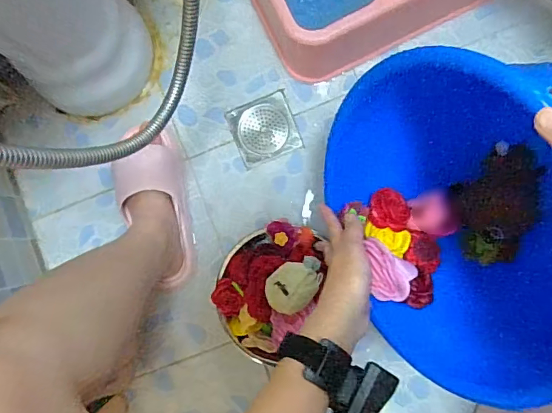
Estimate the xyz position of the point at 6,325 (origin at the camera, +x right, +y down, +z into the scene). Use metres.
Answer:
(-0.190, 0.084, 0.320)

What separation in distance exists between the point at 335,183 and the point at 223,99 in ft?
1.067

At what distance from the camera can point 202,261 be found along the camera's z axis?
72.2cm

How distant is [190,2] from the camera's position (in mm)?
376

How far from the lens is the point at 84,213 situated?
0.729 metres

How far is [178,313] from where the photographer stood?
2.383ft

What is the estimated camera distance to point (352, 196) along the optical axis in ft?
1.714

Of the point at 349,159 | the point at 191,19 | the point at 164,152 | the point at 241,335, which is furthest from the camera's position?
the point at 164,152

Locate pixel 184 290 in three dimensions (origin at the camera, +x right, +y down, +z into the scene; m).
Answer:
(-0.147, 0.135, 0.725)

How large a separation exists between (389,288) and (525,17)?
0.490 metres

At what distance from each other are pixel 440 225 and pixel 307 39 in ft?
0.964

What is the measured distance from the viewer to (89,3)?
606mm

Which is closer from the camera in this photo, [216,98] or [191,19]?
[191,19]

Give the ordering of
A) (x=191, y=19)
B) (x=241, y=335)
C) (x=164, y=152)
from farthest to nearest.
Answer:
(x=164, y=152) > (x=241, y=335) > (x=191, y=19)

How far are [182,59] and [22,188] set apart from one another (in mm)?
499

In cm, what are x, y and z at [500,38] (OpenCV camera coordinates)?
(34.1, -25.6, 68.8)

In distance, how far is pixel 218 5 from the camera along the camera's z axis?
77.0 cm

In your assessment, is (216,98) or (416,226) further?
(216,98)

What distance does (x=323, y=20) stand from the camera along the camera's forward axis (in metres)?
0.596

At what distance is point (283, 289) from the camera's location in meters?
0.546

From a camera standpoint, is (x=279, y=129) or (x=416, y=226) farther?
(x=279, y=129)

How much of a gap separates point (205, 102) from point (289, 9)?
22.9 centimetres

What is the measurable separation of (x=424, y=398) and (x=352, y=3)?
57.6 centimetres
